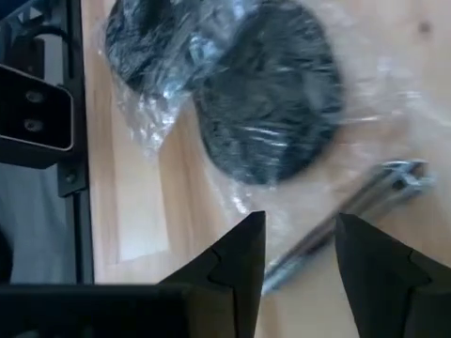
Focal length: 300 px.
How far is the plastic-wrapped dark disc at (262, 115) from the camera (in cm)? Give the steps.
Real size ~ 7.9 cm
Opposite edges: (222, 169), (323, 33)
Apparent size = sqrt((323 - 222)**2 + (169 - 33)**2) = 169 px
Depth = focal length * real size / apparent size = 300 * 7.9 / 169 = 14.0 cm
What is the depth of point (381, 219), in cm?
11.7
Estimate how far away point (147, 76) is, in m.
0.172
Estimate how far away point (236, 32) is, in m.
0.154
